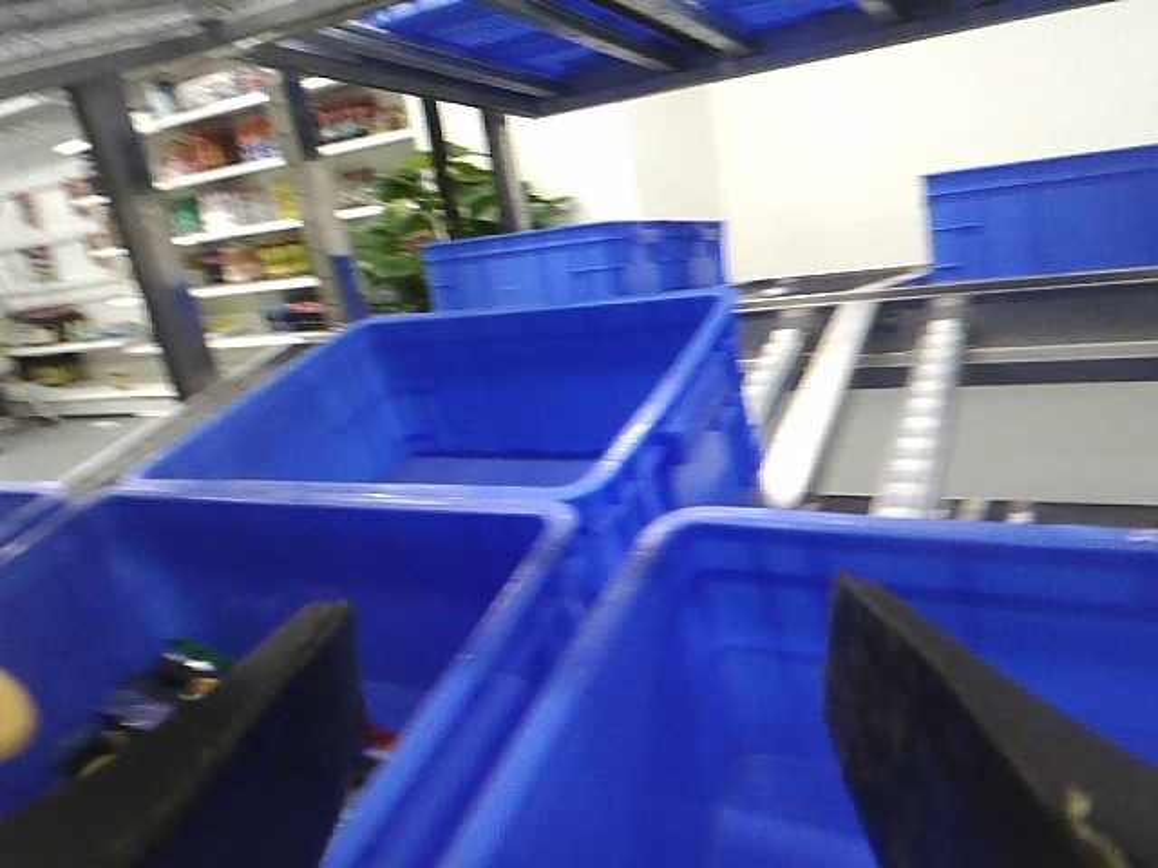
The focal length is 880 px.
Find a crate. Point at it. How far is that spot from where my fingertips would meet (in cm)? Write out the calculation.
Where the fingertips would meet: pixel (590, 655), depth ~ 11.7 cm
Crate: pixel (581, 263), depth ~ 145.3 cm
Ahead = object depth - fingertip depth = 145.3 - 11.7 = 133.6 cm
Right of the fingertips ~ -0.7 cm
Down from the fingertips ~ -28.2 cm
Distance = sqrt(ahead**2 + right**2 + down**2) = sqrt(133.6**2 + (-0.7)**2 + (-28.2)**2) = 136.5 cm
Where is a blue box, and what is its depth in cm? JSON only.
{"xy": [605, 407], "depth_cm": 80.9}
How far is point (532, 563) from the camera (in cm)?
43.6
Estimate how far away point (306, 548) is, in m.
0.615
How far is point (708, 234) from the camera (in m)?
1.756
